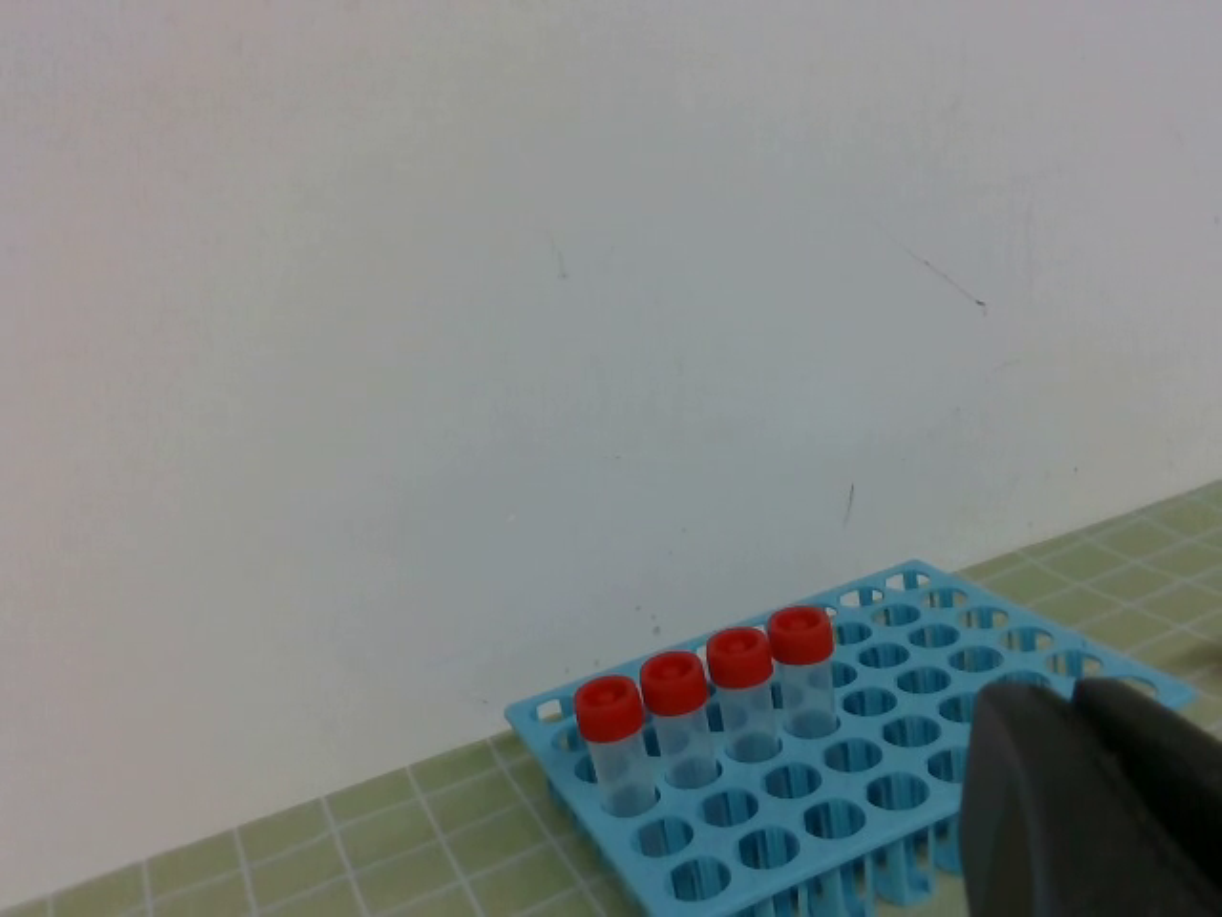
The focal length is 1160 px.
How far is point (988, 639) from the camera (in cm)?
63.0
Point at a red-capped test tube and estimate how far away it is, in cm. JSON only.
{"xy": [673, 677], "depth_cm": 54.1}
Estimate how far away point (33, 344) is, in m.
0.59
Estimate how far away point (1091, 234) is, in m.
0.82
